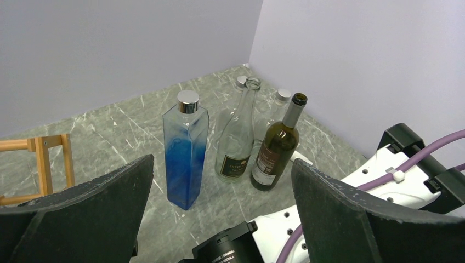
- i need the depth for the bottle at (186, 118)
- That's 36.8 cm.
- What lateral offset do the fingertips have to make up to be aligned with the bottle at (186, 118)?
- For the bottle at (186, 118): 6.6 cm to the left.
